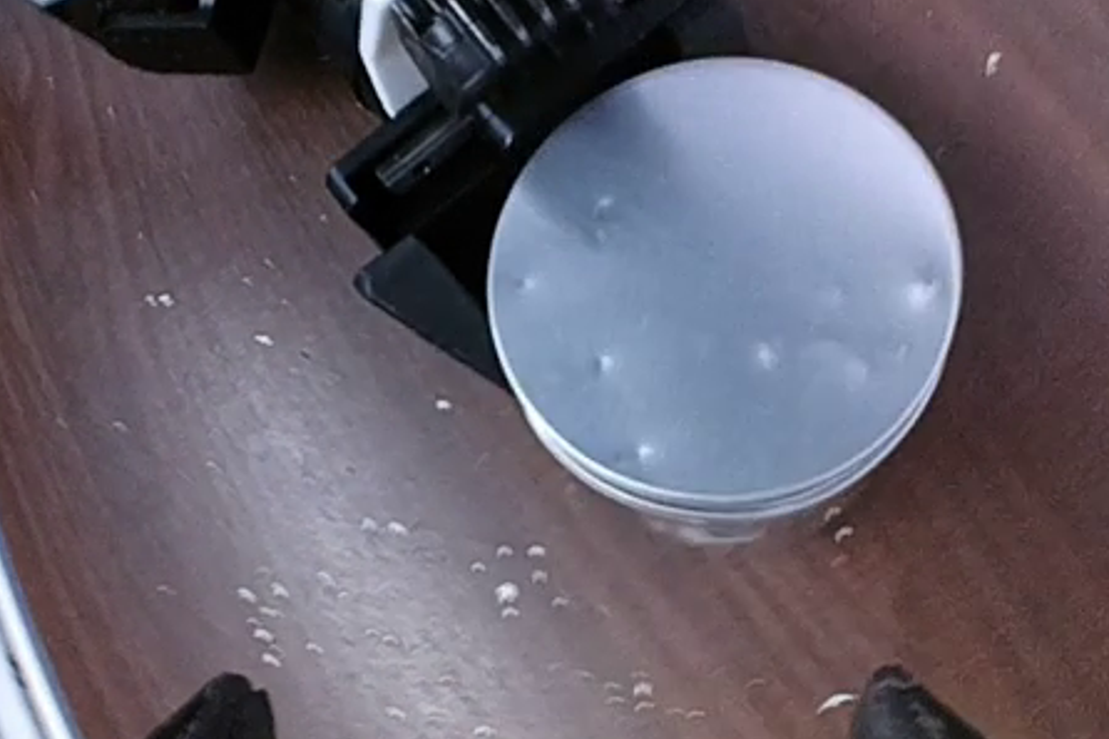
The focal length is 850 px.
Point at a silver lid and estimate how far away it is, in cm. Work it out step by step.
Location: (724, 255)
Edges: (491, 284), (958, 284)
Size in the image = 958 - 491 = 467 px
Physical size ≈ 8.0 cm
Distance = focal length * physical size / size in the image = 850 * 8.0 / 467 = 14.6 cm
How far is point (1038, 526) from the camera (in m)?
0.21
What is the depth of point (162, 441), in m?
0.28
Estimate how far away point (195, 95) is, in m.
0.33
